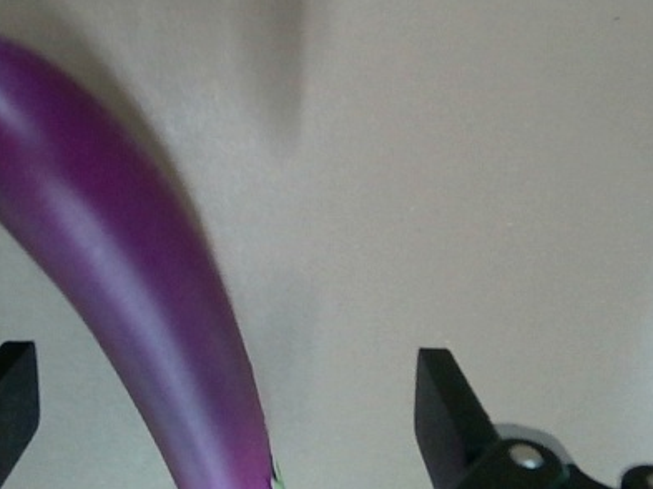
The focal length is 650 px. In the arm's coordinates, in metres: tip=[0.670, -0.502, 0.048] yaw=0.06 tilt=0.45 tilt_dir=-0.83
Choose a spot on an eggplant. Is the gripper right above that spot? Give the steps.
Eggplant: pixel (34, 143)
Going straight down, the gripper lands at: (211, 351)
Gap right in the picture: about -0.036 m
Gap up in the picture: about 0.064 m
Picture right, in the arm's axes = (cos(yaw), sin(yaw)) = (cos(0.06), sin(0.06)) = (0.998, 0.060)
Picture up, in the arm's axes = (-sin(yaw), cos(yaw)) = (-0.060, 0.998)
Move = gap right * picture right + gap up * picture up = -0.036 * (0.998, 0.060) + 0.064 * (-0.060, 0.998) = (-0.040, 0.062) m
New position = tip + move = (0.670, -0.502) + (-0.040, 0.062) = (0.630, -0.440) m
Distance to move = sqrt((-0.040)^2 + 0.062^2) = 0.074 m
Lined up (within 0.02 m)? 0.074 >= 0.02, so no
